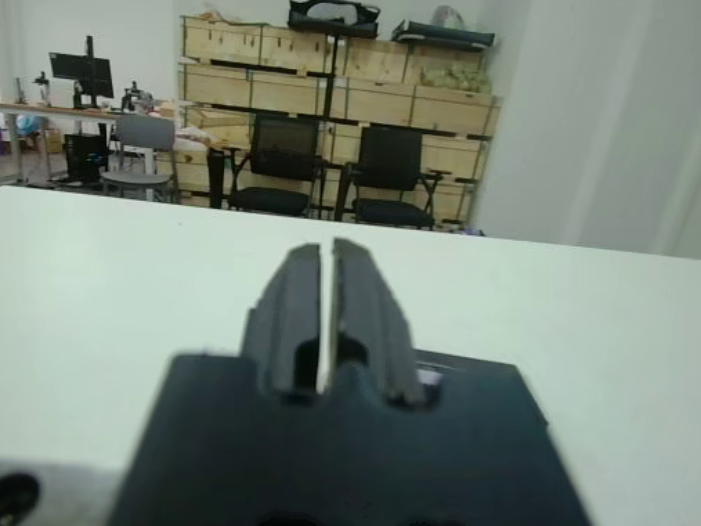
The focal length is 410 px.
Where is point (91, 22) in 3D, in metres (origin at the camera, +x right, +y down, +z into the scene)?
(-2.149, -1.998, 3.350)

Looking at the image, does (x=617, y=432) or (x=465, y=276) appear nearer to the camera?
(x=617, y=432)

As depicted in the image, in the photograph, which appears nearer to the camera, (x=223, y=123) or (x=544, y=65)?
(x=544, y=65)

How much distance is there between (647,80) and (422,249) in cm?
243.6

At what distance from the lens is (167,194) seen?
2732 mm

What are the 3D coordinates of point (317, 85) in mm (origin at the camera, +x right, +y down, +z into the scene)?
(-238, -1252, 2949)

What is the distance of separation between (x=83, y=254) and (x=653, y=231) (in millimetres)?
2895

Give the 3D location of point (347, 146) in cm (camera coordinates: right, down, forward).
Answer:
(-2.3, -82.0, 293.0)

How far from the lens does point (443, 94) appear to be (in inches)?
113.40

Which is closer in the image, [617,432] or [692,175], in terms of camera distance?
[617,432]

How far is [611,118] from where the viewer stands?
2.394m

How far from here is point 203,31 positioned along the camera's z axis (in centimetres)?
289.9

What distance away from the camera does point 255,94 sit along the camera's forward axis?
2.982 meters

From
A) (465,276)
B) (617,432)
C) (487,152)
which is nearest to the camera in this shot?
(617,432)

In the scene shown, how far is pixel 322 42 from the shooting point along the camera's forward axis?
2.891m

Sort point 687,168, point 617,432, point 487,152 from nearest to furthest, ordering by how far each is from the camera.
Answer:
point 617,432
point 687,168
point 487,152

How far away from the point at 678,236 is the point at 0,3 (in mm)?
5368

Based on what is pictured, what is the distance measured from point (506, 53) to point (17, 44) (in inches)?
156.71

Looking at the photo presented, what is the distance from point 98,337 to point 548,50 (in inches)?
109.06

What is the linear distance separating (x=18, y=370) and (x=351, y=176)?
2.595 meters

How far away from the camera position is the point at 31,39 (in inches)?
134.31

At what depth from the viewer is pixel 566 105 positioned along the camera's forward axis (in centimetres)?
244.5

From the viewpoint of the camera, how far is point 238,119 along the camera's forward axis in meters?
2.963
